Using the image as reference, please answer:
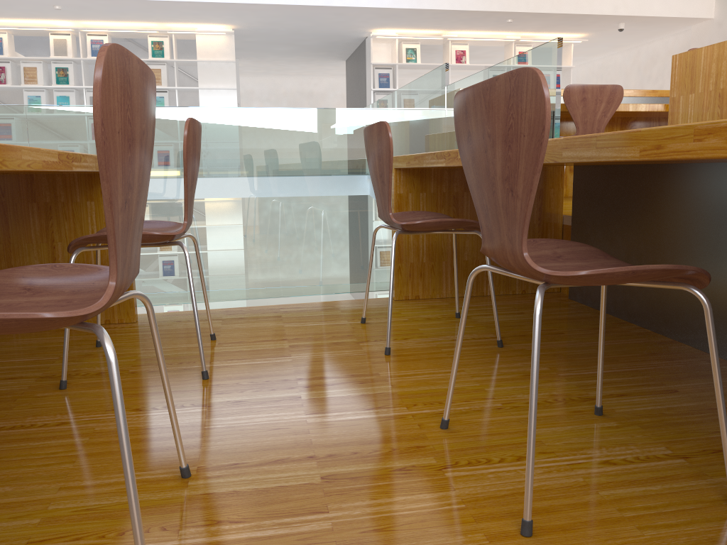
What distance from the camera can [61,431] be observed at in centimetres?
136

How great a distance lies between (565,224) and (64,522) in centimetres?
229

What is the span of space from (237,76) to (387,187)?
8.88 m

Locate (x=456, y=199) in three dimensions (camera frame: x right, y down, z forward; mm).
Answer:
(392, -308, 2661)

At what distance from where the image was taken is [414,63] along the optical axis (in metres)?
8.29

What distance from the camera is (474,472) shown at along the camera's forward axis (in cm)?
115

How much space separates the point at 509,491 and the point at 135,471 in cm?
68

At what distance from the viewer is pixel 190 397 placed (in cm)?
156

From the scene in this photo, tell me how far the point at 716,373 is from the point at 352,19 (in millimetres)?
7277

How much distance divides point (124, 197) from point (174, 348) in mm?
1295

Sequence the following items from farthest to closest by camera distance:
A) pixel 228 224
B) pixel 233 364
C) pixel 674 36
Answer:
pixel 674 36
pixel 228 224
pixel 233 364

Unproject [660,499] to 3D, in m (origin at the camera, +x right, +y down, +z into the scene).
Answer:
(0.50, 0.38, 1.05)

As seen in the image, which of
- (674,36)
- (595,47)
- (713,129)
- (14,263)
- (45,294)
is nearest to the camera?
(713,129)

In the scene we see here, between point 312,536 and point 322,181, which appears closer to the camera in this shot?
point 312,536

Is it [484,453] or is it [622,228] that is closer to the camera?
[484,453]

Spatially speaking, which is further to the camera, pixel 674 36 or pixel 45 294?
pixel 674 36

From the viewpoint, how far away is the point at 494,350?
192cm

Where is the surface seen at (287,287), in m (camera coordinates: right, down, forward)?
(-0.32, 0.06, 2.61)

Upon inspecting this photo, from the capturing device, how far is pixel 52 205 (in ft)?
7.33

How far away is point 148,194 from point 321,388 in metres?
1.23

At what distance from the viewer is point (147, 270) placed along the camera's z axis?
2.46 m

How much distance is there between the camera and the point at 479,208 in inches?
45.7

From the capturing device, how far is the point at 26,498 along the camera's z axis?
1083mm
